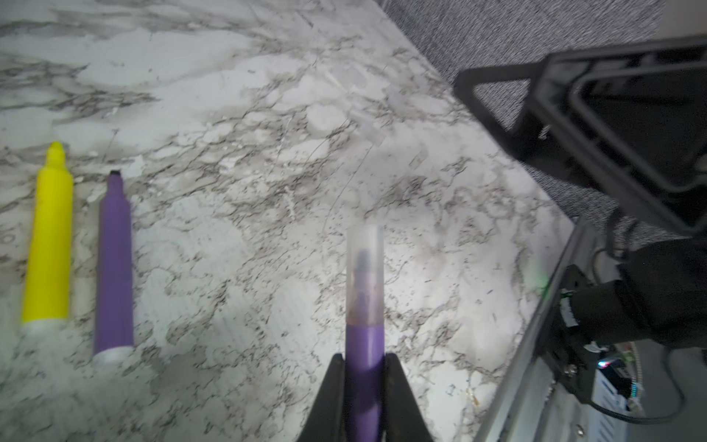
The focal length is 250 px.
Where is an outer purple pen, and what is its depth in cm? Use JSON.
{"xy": [114, 341], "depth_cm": 13.0}
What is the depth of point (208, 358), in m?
0.15
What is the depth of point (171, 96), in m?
0.23
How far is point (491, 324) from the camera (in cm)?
26.5
